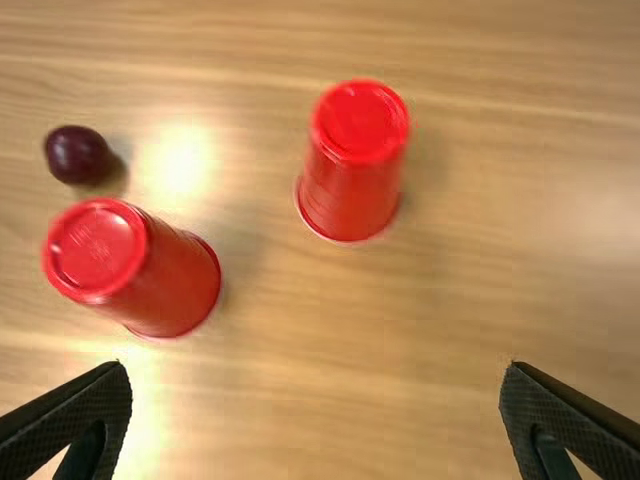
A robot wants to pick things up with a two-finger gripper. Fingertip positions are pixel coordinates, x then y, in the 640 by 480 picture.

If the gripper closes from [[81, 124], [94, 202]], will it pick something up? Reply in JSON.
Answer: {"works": true}

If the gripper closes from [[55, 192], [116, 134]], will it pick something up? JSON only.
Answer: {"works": true}

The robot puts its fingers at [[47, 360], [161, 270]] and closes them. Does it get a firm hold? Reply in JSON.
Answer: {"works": false, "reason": "finger_hits_object"}

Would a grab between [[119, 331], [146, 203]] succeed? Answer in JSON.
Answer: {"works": true}

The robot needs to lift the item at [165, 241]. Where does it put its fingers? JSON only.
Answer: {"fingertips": [[97, 329], [167, 204]]}

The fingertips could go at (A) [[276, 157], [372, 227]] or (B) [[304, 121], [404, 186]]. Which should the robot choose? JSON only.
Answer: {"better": "B", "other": "slips"}

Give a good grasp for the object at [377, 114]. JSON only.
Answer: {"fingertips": [[294, 150], [415, 172]]}

